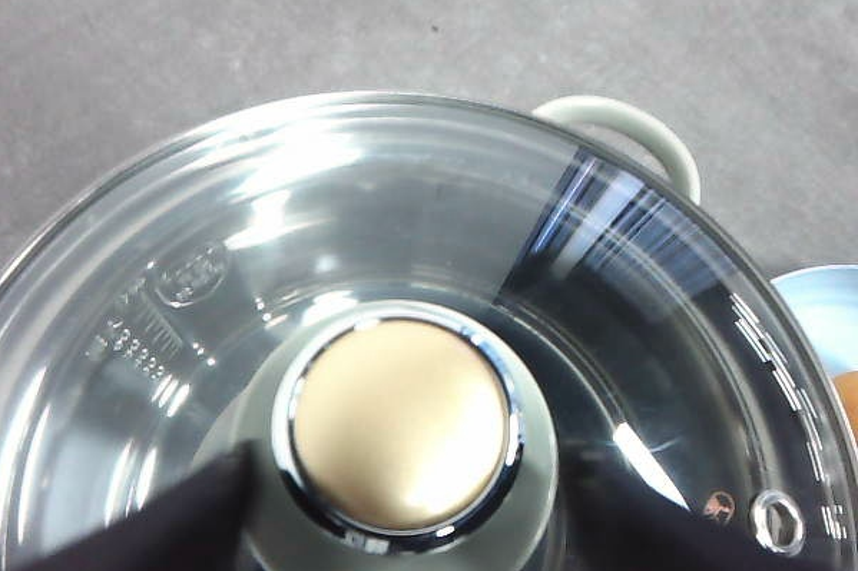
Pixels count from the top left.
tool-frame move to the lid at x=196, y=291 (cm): left 7, up 1, forward 9
